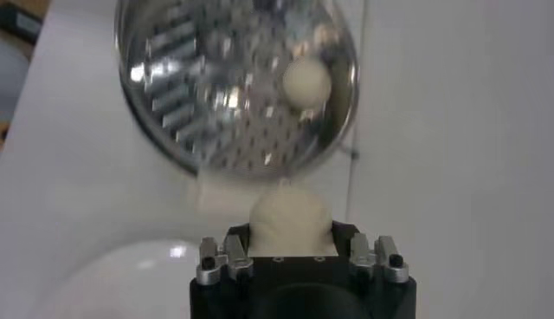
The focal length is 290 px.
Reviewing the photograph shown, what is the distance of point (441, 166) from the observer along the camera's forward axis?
0.62m

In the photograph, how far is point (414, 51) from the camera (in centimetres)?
65.6

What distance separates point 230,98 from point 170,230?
0.794ft

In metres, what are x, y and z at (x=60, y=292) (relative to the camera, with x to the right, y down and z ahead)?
(-0.302, 0.175, 0.388)

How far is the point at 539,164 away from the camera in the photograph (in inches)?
29.64

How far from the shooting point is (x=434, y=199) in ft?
1.98

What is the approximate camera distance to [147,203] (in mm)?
459

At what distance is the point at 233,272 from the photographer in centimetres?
15.0

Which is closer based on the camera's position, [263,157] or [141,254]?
[263,157]

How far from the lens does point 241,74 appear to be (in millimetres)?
394

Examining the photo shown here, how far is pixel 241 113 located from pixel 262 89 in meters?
0.05

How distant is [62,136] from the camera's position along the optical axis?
0.42 m

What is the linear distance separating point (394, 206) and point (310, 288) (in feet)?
1.66

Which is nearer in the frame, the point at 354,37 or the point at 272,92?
the point at 272,92

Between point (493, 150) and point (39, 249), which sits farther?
point (493, 150)

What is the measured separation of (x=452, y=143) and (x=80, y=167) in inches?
28.31

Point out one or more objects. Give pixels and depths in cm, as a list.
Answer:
- steel basket (234, 82): 38.8 cm

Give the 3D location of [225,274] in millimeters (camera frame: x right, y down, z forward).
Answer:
(-29, 59, 153)
